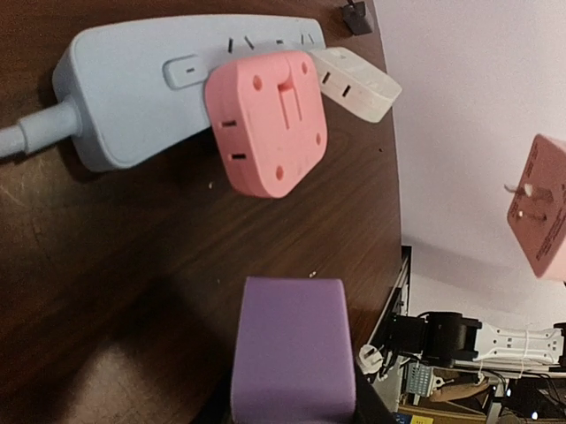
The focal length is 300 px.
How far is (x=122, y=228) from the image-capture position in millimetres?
100

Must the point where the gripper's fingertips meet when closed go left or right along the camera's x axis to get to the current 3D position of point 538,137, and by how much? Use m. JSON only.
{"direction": "right", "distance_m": 0.142}

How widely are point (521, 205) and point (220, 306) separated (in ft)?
0.59

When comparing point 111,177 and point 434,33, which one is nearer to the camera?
point 111,177

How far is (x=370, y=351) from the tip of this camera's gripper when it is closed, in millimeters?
243

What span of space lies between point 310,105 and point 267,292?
8.9cm

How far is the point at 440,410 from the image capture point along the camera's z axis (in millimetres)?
2098

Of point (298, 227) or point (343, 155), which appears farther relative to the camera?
point (343, 155)

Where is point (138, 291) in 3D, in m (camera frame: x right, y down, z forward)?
(-0.060, 0.028, 0.106)

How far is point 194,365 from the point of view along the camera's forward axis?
13.0cm

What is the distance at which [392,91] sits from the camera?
15.3 cm

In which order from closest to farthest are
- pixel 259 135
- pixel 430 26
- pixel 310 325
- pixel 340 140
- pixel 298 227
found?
pixel 310 325, pixel 259 135, pixel 298 227, pixel 340 140, pixel 430 26

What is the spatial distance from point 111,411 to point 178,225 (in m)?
0.09

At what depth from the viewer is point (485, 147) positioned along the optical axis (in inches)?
18.22

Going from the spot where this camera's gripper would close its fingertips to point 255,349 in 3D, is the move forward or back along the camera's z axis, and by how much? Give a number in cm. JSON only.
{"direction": "back", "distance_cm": 1.9}

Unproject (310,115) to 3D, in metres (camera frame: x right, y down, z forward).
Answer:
(0.010, -0.050, 0.134)

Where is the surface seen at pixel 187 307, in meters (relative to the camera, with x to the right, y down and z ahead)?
(-0.047, 0.040, 0.128)

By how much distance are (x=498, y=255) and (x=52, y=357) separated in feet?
2.31

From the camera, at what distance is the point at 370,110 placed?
14.2cm

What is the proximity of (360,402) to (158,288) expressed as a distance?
0.293ft

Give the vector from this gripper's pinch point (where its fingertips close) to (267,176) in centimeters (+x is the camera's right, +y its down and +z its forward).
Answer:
(-1.0, -6.9, 1.5)

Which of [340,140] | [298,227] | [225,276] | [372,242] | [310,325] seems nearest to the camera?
[310,325]

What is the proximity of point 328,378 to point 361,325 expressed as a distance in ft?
1.03

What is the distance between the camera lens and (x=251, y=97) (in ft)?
0.31

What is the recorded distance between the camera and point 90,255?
0.291ft

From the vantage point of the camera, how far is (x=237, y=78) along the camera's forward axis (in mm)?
89

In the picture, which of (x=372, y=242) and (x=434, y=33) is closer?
(x=372, y=242)
